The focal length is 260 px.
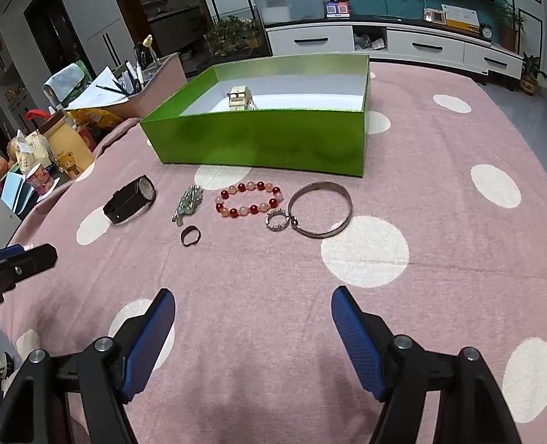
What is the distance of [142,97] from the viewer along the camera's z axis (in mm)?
460

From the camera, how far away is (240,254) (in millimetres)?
220

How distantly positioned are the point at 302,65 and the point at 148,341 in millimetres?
415

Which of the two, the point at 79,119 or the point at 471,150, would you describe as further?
the point at 79,119

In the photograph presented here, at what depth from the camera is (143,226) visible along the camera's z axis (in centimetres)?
26.8

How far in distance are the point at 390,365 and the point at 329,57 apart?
400mm

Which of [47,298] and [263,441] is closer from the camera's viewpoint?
[263,441]

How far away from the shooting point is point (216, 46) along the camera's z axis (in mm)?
1669

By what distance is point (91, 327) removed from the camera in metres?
0.191

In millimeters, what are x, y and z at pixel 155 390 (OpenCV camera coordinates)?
(-87, 128, 150)

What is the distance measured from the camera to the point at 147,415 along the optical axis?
0.136 m

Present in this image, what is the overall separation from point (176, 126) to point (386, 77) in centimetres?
40.0

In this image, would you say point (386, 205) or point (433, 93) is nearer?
point (386, 205)

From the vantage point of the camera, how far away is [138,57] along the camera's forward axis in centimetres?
48.6

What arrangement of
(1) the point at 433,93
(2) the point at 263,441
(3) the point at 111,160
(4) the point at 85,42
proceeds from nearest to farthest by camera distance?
(2) the point at 263,441, (1) the point at 433,93, (3) the point at 111,160, (4) the point at 85,42

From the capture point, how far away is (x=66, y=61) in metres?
2.285

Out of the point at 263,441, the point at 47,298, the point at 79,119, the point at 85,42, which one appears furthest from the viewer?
the point at 85,42

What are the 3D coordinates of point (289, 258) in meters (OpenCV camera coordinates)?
(0.013, 0.029, 0.208)

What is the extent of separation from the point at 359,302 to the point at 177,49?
368.8 cm

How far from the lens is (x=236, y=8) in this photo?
1.558m

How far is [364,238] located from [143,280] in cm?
20.3

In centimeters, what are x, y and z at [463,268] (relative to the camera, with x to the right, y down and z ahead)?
(15.6, 3.7, 16.7)

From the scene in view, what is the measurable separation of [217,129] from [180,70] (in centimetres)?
42.6
